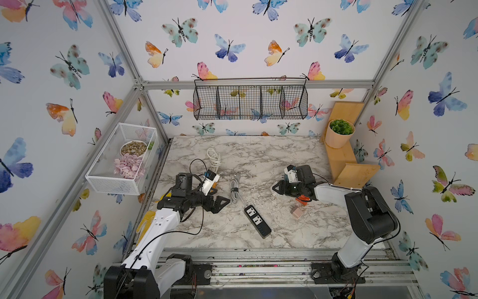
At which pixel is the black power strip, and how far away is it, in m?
(258, 222), 0.860 m
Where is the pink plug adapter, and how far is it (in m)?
(297, 213), 0.899 m
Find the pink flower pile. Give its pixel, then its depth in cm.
(129, 167), 63.0 cm
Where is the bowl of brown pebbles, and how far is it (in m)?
(139, 148), 0.712 m
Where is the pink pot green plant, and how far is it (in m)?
(339, 131), 1.015 m
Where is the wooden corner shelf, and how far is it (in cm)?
(345, 173), 87.0 cm
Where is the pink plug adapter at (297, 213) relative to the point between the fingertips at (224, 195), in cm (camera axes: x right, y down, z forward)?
33.9, 10.4, 10.2
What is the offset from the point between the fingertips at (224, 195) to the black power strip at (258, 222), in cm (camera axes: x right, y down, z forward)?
14.8, 13.5, 6.3
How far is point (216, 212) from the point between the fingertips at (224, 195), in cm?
10.4
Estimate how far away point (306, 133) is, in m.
1.254
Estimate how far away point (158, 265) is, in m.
0.590
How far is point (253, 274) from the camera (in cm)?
76.1
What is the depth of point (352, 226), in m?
0.526
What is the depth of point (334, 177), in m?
0.951
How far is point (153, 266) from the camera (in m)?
0.437
